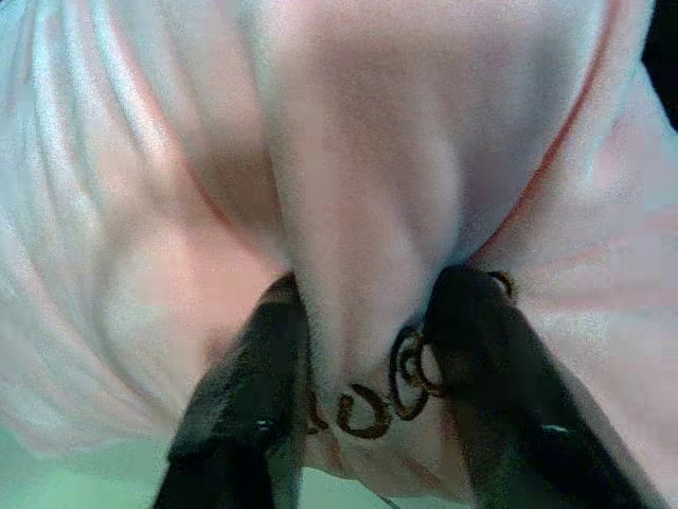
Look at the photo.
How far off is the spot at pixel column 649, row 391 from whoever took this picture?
3.5 in
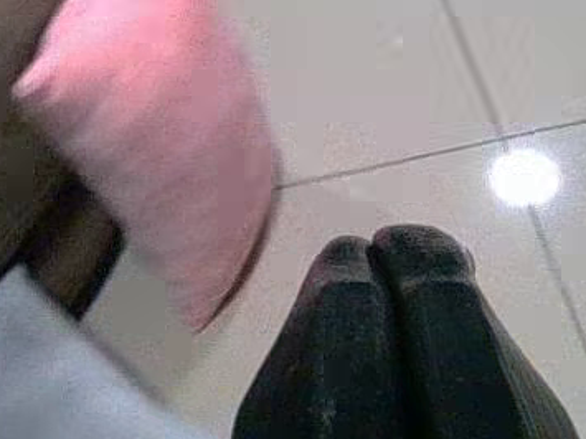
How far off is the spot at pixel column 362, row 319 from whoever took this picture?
2.7 in
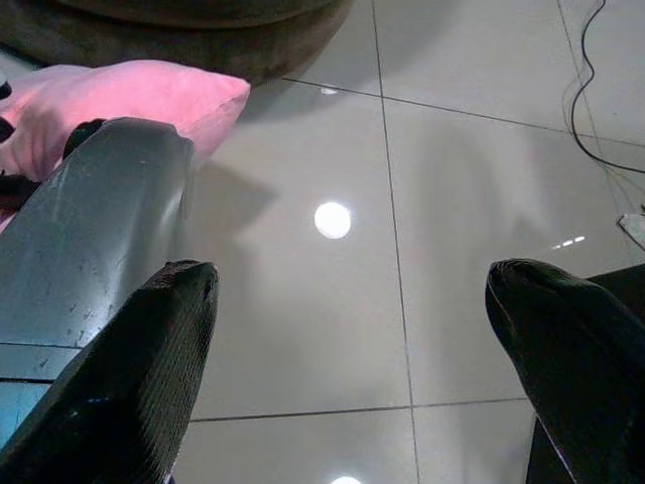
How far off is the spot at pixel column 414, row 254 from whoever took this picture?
27.6 in
